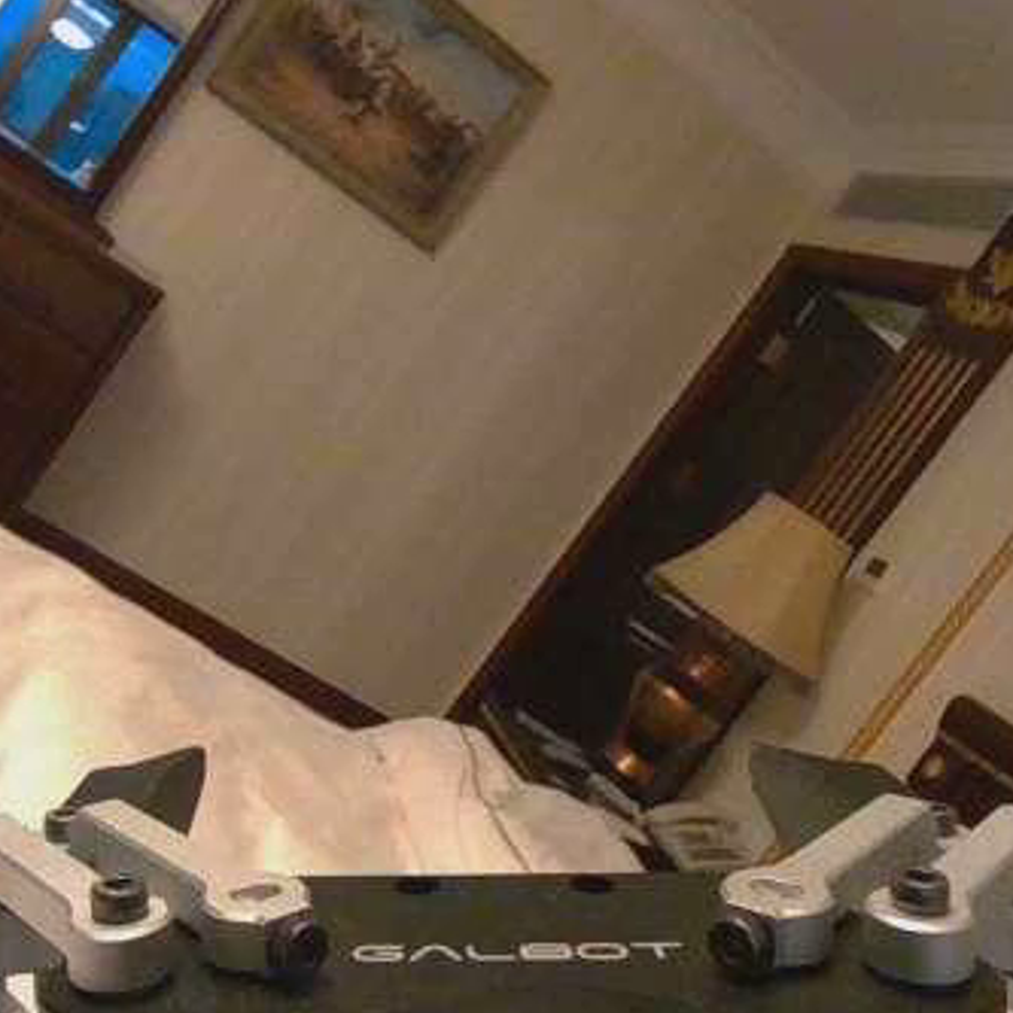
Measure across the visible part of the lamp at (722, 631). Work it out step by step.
Physical span ~ 57.2 cm
Endpoints: (627, 708), (838, 539)
Span in pixels = sqrt((838 - 627)**2 + (708 - 539)**2) = 270 px
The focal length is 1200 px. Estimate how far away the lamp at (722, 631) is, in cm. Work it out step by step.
Depth = focal length * physical span / span in pixels = 1200 * 57.2 / 270 = 254.2 cm
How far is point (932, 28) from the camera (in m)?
2.856
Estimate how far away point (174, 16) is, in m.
3.059
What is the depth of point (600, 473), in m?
3.769
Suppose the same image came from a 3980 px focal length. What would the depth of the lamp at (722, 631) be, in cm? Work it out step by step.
Depth = focal length * physical span / span in pixels = 3980 * 57.2 / 270 = 843.2 cm
